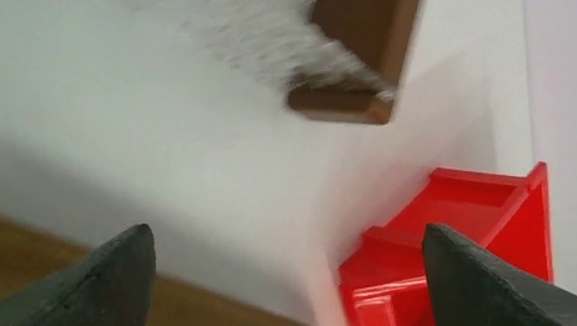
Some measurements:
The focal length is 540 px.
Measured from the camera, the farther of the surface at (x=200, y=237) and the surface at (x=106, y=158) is the surface at (x=200, y=237).
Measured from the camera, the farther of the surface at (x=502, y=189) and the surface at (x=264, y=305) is the surface at (x=502, y=189).
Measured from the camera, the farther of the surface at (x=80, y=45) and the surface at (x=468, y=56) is the surface at (x=468, y=56).
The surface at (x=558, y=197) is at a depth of 57 centimetres.
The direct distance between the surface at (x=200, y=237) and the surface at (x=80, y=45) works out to 10 centimetres.
